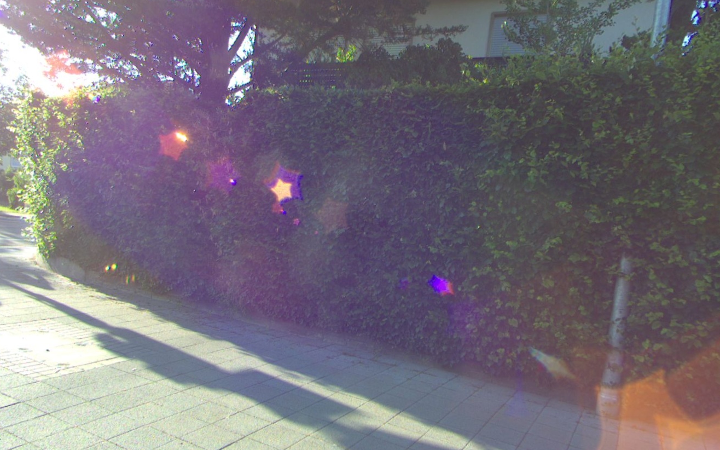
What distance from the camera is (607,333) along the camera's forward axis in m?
4.89

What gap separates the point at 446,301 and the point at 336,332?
4.72 feet

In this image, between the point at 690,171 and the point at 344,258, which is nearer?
the point at 690,171

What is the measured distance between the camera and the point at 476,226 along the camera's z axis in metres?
5.44

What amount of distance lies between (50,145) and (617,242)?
8.35 m

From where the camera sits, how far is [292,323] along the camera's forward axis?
6.61 metres

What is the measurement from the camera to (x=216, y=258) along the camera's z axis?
7.54m

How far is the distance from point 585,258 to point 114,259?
21.3 ft

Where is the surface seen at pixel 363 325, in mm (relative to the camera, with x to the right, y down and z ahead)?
(29, 1097, 6096)

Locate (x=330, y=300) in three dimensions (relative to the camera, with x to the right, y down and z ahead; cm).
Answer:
(-35, 86, 631)

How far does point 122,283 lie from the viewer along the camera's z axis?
26.4 ft

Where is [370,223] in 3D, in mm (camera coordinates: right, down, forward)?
(109, -12, 5928)

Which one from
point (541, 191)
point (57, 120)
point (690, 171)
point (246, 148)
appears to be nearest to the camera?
point (690, 171)

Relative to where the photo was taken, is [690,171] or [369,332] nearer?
[690,171]

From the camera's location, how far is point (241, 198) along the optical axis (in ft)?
21.9

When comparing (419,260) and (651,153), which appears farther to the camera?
(419,260)

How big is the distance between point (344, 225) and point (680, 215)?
3181 mm

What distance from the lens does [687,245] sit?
4.65m

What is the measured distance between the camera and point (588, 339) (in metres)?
4.85

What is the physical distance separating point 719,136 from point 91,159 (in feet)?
24.8

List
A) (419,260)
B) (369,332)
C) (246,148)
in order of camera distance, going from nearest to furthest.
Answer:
(419,260), (369,332), (246,148)

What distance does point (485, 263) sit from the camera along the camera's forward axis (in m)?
5.37

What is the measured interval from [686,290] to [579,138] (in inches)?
59.8
